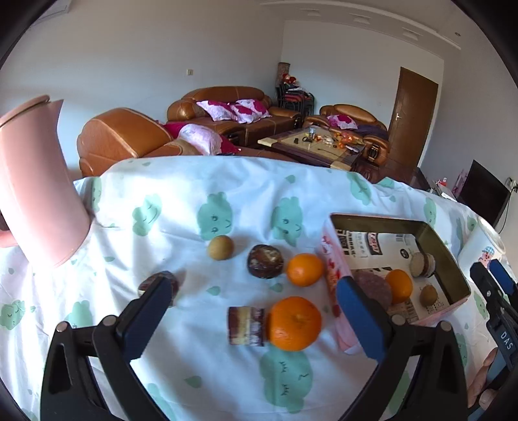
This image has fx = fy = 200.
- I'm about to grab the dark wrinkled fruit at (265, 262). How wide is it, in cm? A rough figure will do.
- 4 cm
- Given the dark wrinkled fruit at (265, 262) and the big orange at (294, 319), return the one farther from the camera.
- the dark wrinkled fruit
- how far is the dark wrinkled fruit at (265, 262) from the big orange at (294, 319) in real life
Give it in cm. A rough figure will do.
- 7 cm
